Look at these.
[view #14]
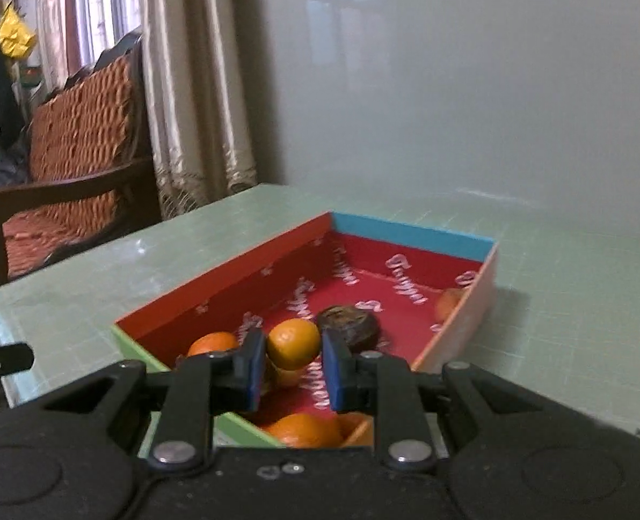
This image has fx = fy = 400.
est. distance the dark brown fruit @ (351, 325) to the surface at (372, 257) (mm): 124
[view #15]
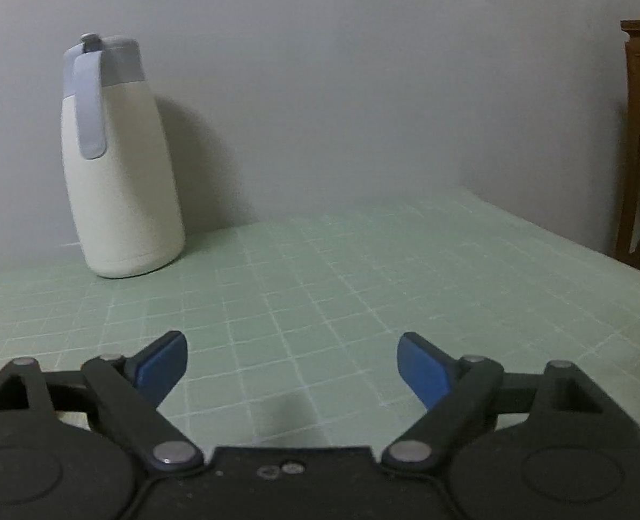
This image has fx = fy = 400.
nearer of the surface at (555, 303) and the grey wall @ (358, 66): surface at (555, 303)
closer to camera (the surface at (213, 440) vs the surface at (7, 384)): surface at (7, 384)
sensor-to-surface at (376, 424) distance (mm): 206
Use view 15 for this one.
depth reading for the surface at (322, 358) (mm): 267
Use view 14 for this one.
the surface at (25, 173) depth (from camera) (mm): 1692
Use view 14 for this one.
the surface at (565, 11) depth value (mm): 359
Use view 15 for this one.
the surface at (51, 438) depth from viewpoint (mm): 52
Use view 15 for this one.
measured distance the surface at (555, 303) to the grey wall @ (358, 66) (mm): 423
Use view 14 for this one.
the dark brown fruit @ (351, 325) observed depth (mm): 266
